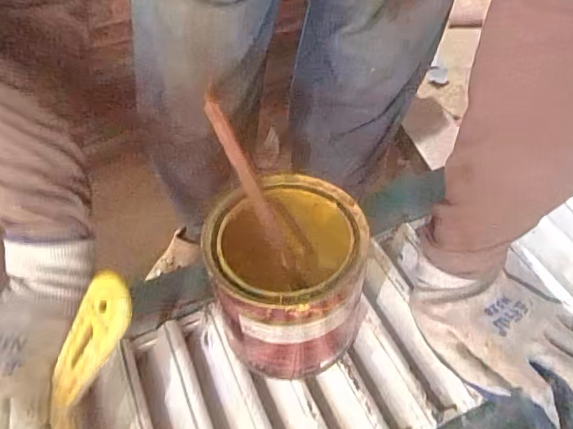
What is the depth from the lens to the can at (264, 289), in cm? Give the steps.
Opposite edges: (284, 172), (284, 380)
Actual size across the line of sight ~ 15.9 cm
Apparent size = 380 - 172 = 208 px
Focal length ~ 470 px
Distance = focal length * actual size / apparent size = 470 * 15.9 / 208 = 35.9 cm
